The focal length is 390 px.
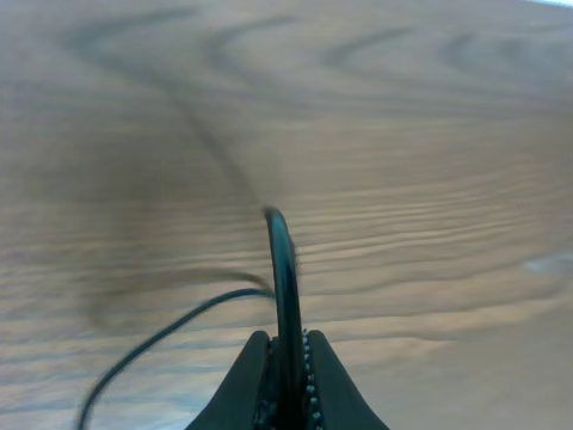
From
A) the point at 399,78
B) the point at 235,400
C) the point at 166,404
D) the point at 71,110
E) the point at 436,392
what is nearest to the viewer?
the point at 235,400

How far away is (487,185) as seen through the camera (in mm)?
355

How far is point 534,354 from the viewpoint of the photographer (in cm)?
32.2

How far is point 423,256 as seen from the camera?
311 mm

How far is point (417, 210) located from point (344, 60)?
14.4cm

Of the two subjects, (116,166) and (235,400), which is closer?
(235,400)

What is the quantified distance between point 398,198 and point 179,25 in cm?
21.7

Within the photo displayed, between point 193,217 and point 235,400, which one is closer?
point 235,400

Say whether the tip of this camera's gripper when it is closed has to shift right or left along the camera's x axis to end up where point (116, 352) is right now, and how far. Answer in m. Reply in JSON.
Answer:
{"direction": "left", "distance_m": 0.097}

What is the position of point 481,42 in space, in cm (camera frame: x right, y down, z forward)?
(20.7, -18.3, 40.8)

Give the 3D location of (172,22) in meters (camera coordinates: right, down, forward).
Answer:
(-0.086, -0.145, 0.291)

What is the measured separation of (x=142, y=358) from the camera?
22.6 centimetres

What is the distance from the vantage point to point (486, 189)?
353 mm

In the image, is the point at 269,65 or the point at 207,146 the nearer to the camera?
the point at 207,146

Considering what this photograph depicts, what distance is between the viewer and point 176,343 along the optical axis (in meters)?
0.234

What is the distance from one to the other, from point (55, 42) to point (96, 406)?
23.1 cm

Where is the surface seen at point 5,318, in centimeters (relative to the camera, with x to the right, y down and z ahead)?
(-15.3, 5.6, 20.9)

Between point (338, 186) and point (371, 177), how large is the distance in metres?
0.033

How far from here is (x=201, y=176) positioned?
0.267 meters

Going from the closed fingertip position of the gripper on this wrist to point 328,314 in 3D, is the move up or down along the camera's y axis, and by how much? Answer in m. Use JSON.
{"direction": "down", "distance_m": 0.036}

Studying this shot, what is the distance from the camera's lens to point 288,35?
0.324 m

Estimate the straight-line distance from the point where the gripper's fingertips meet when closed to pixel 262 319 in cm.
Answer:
16.4

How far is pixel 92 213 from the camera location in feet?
0.780

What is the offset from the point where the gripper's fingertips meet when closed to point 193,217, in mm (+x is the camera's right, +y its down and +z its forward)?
(-61, -32, 163)

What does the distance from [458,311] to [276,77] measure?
9.33 inches

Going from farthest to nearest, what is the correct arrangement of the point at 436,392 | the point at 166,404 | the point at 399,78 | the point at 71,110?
the point at 399,78
the point at 436,392
the point at 71,110
the point at 166,404

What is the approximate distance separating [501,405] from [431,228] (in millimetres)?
147
